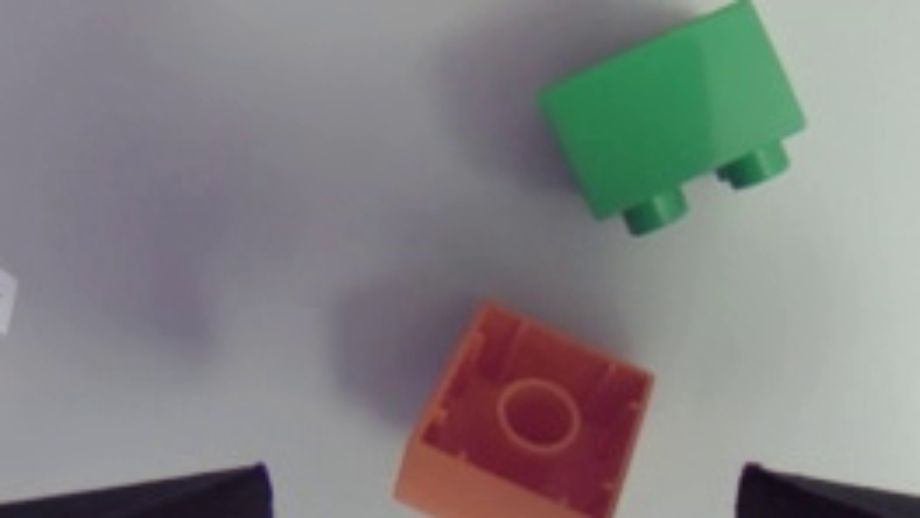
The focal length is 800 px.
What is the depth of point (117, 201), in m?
0.148
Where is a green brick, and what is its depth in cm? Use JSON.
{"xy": [673, 113], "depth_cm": 10.1}
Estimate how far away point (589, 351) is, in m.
0.130
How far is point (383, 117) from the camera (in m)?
0.138
